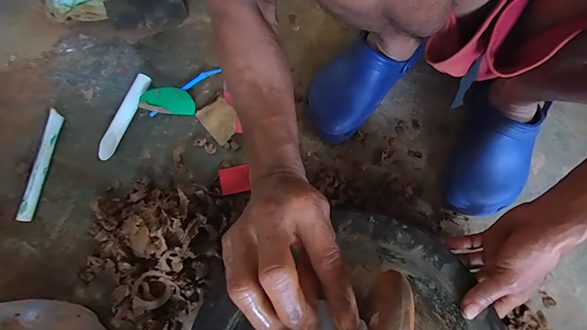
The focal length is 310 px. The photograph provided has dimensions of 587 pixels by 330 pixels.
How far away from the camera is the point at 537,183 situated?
1.492 feet

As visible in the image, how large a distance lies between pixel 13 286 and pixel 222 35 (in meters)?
0.442

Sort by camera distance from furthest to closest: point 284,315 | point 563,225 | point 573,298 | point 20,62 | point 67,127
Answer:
point 20,62, point 67,127, point 573,298, point 563,225, point 284,315

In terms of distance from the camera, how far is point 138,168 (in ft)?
1.626

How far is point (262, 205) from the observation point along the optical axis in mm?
241

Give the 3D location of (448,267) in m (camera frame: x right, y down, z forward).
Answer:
(0.181, 0.119, 0.346)

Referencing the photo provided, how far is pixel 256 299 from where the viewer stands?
0.210m

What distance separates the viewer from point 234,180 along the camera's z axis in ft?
1.573

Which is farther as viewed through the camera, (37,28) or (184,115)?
(37,28)

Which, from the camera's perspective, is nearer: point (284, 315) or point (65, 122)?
point (284, 315)

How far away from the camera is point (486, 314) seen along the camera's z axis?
0.327 meters

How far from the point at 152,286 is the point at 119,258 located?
61 mm

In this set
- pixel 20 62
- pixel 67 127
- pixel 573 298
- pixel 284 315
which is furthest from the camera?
pixel 20 62

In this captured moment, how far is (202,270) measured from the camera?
0.437m

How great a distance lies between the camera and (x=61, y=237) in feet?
1.550

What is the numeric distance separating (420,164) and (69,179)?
54.5 centimetres

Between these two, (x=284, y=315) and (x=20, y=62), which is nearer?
(x=284, y=315)

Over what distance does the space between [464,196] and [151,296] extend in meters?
0.446

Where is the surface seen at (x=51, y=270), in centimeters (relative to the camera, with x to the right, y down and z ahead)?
(-33.1, 14.5, 45.7)

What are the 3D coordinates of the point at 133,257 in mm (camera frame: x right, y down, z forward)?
(-216, 127, 443)

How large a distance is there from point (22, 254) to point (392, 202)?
0.536m

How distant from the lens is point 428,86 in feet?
1.729

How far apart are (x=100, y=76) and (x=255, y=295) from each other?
1.697ft
